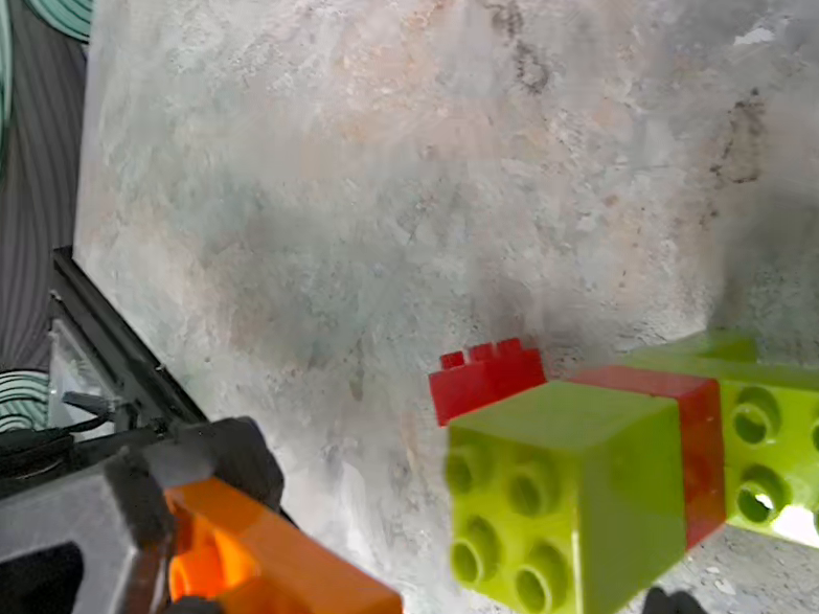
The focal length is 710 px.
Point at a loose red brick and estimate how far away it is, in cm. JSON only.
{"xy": [481, 377], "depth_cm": 25.4}
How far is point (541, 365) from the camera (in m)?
0.27
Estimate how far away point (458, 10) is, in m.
0.29
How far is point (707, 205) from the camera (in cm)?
21.9
